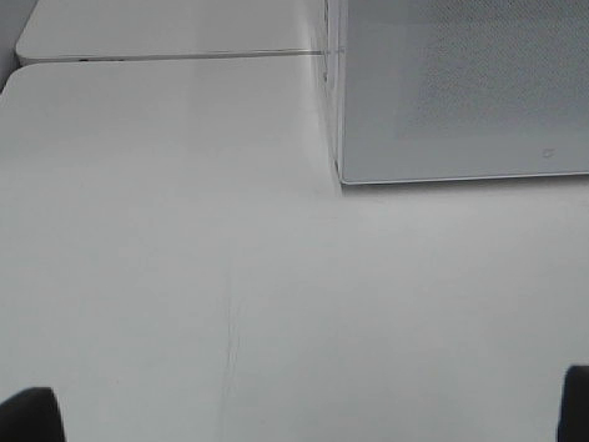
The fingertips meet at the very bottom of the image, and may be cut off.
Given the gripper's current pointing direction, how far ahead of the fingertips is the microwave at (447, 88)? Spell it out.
Forty-one centimetres.
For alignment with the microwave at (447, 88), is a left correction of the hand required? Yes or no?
No.
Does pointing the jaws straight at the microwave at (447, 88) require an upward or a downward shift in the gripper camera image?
Up.
